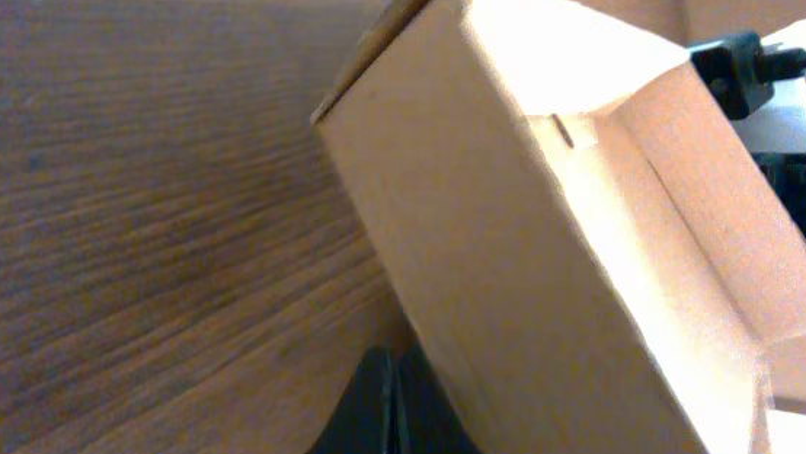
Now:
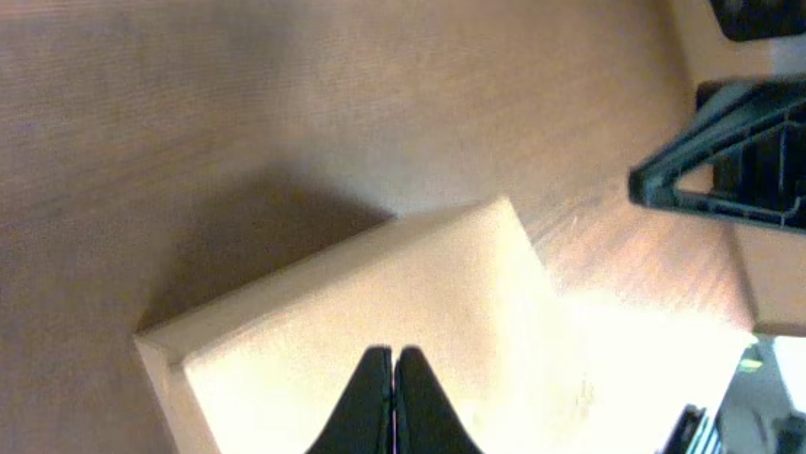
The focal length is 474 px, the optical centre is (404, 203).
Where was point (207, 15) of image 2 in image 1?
[381, 3]
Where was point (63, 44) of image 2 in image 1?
[202, 20]
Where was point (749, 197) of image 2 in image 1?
moved
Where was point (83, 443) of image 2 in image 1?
out of view
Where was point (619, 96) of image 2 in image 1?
hidden
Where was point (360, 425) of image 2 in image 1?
on the gripper
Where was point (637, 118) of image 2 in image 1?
hidden
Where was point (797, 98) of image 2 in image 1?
moved
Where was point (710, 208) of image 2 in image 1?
moved
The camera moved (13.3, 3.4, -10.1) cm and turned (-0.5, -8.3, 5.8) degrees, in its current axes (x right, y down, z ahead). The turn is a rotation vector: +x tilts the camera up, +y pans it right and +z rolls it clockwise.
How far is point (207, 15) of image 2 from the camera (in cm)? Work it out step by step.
In image 1: (381, 3)
Lens distortion: small
With the camera's turn undone = (381, 3) rotated by (0.5, 8.3, -5.8) degrees = (429, -2)
Shift in x = 429 − 207 = 222 px
Pixels from centre = 429 − 404 = 25 px
Depth = (focal length × move right − pixels from centre × move ahead) / shift = (474 × 13.3 − 25 × (-10.1)) / 222 = (6304.2 − (-252.5)) / 222 = 6556.7 / 222 = 29.5 cm
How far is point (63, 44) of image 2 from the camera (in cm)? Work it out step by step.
In image 1: (202, 20)
Lens distortion: small
With the camera's turn undone = (202, 20) rotated by (0.5, 8.3, -5.8) degrees = (262, 42)
Shift in x = 262 − 63 = 199 px
Pixels from centre = 262 − 404 = -142 px
Depth = (focal length × move right − pixels from centre × move ahead) / shift = (474 × 13.3 − (-142) × (-10.1)) / 199 = (6304.2 − 1434.2) / 199 = 4870 / 199 = 24.5 cm
